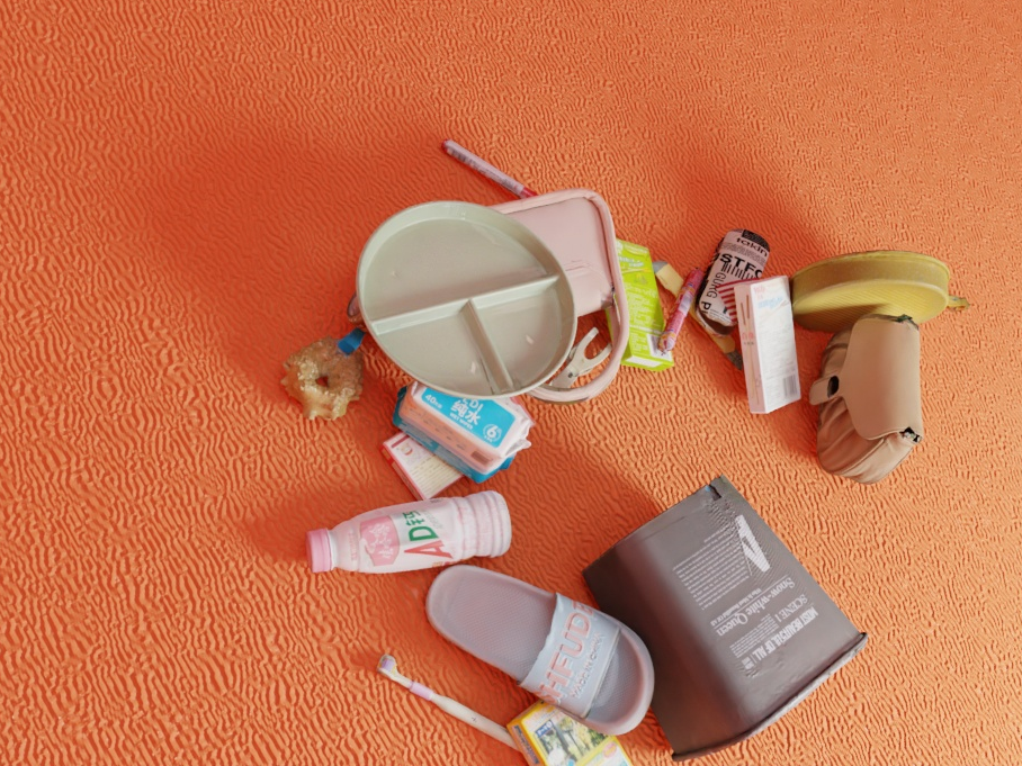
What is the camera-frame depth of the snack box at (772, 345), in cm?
125.3
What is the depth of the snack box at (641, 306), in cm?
122.6
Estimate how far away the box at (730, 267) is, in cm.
130.1
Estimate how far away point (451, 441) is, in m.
1.087
